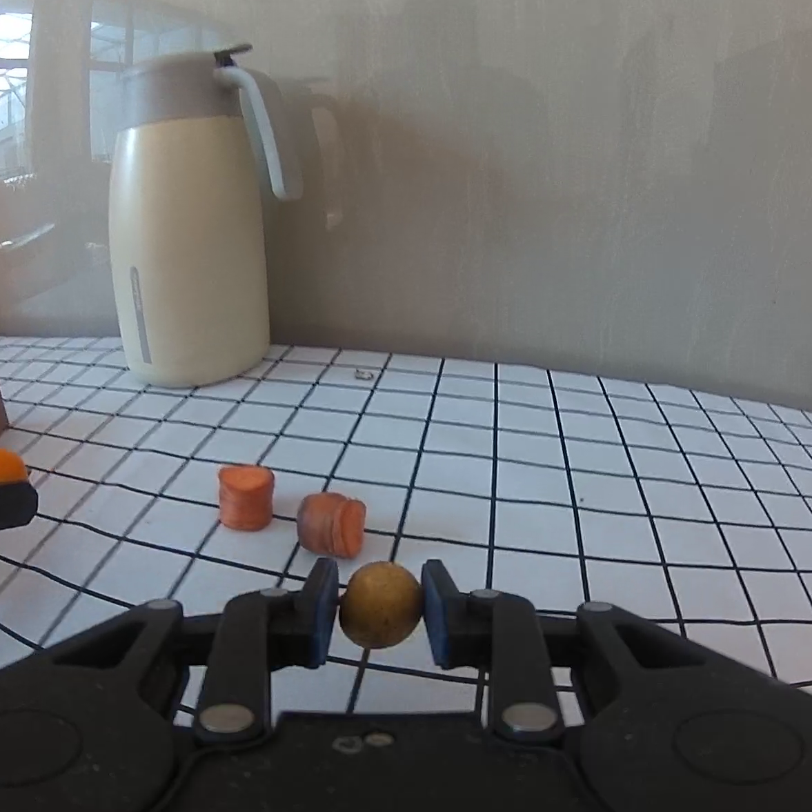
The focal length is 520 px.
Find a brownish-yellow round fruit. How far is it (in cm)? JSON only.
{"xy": [383, 599], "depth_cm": 12.5}
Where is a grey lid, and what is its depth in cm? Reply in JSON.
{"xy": [164, 88], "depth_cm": 28.5}
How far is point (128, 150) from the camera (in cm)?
31.2
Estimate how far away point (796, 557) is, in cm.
23.2
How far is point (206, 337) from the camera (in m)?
0.384
